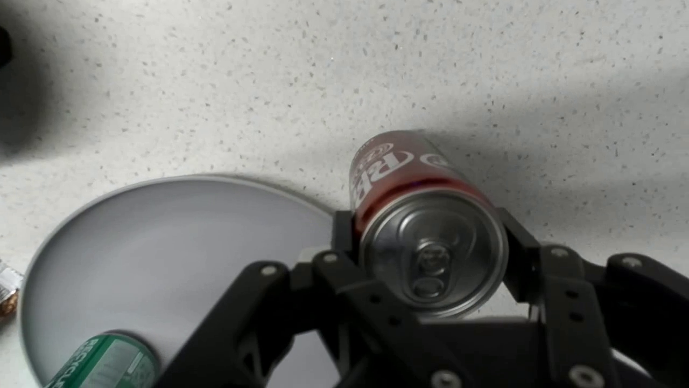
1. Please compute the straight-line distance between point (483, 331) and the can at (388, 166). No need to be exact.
9 centimeters
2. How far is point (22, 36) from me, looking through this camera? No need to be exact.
22 centimeters
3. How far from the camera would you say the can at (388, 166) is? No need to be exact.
16 centimeters
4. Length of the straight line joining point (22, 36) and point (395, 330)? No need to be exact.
26 centimeters
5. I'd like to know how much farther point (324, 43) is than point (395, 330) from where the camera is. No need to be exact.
14 centimeters
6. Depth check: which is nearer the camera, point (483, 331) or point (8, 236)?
point (483, 331)
